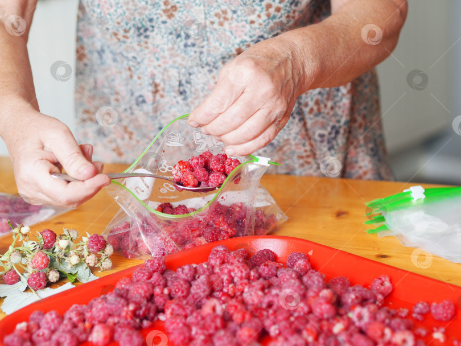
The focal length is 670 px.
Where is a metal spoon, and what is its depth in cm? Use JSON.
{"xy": [131, 175], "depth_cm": 68.5}
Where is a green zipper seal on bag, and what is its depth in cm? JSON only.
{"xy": [210, 202], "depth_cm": 68.6}
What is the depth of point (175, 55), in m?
0.933
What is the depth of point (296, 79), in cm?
73.7
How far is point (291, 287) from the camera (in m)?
0.612
